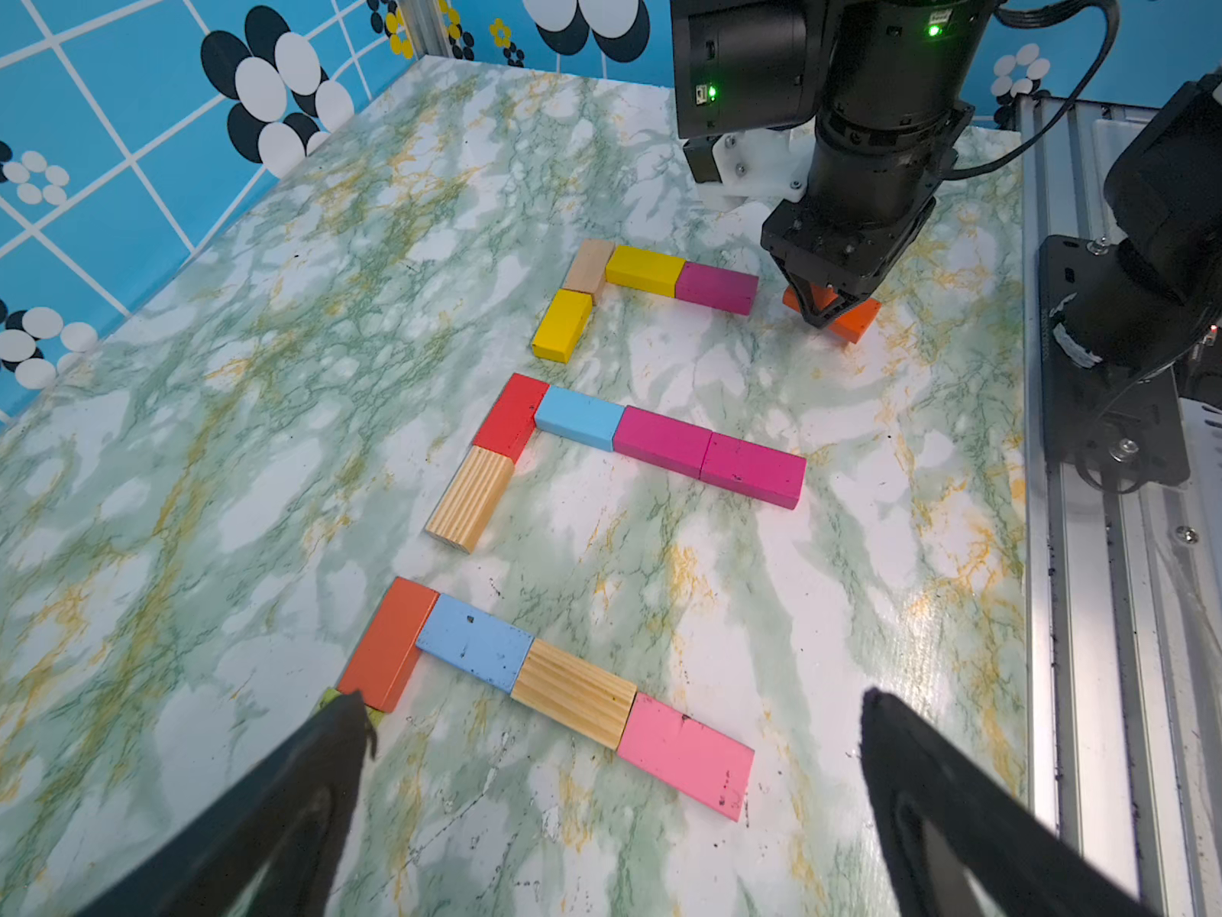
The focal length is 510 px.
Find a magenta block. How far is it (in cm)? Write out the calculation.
Position in the image: (764, 472)
Edge pixels: (705, 457), (802, 484)
Apparent size = √((802 − 705)² + (484 − 457)²) = 101 px
True size ≈ 5.9 cm
Depth = focal length × true size ÷ apparent size = 510 × 5.9 ÷ 101 = 29.8 cm
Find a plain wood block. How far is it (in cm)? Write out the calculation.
Position in the image: (565, 685)
Edge pixels: (521, 668), (627, 718)
Apparent size = √((627 − 521)² + (718 − 668)²) = 117 px
True size ≈ 5.9 cm
Depth = focal length × true size ÷ apparent size = 510 × 5.9 ÷ 117 = 25.7 cm
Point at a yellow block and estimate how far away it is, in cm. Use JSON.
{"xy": [570, 310], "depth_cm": 40.1}
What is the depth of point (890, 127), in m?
0.232
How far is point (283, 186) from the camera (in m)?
0.551
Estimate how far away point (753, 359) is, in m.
0.381
